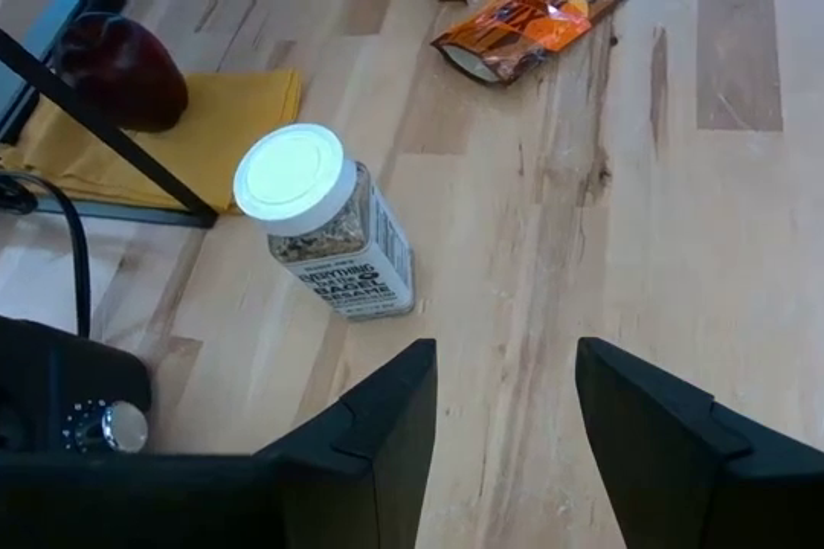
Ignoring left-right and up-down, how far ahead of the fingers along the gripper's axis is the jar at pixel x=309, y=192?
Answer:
about 3.2 inches
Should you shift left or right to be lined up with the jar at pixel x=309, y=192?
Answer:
left
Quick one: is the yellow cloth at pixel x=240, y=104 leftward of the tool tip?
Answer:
yes
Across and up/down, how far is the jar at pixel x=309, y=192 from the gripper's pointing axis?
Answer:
2.4 inches to the left, 0.9 inches up
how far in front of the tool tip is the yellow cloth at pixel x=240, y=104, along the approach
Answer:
about 11.1 inches
